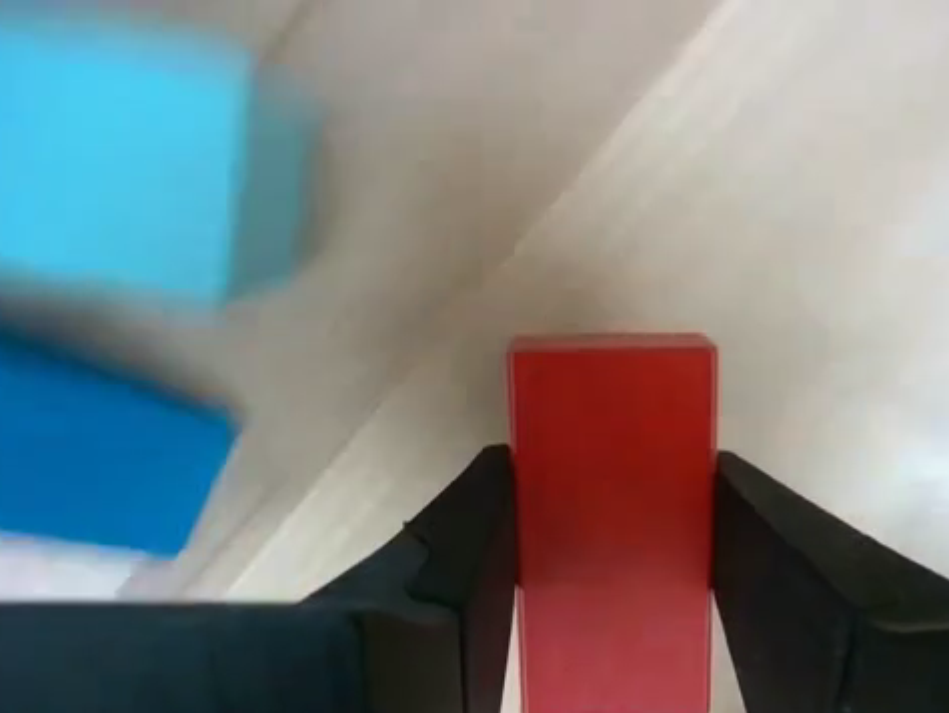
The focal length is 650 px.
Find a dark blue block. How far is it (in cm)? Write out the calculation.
Location: (59, 451)
Edge pixels: (12, 529), (72, 359)
Size in pixels = √((72 − 12)² + (529 − 359)²) = 180 px
Real size ≈ 2.8 cm
Depth = focal length × real size / size in pixels = 650 × 2.8 / 180 = 10.1 cm
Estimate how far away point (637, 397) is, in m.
0.094
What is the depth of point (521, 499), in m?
0.097
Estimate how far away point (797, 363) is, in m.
0.132
